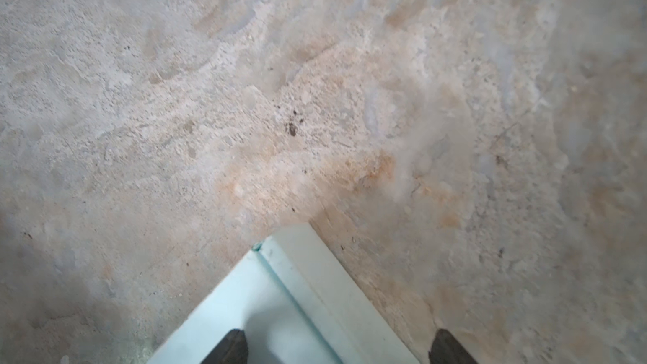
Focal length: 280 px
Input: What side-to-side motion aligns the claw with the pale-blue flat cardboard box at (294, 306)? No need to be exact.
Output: 1 centimetre to the left.
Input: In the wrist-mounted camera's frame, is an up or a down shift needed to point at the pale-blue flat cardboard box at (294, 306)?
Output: Up.
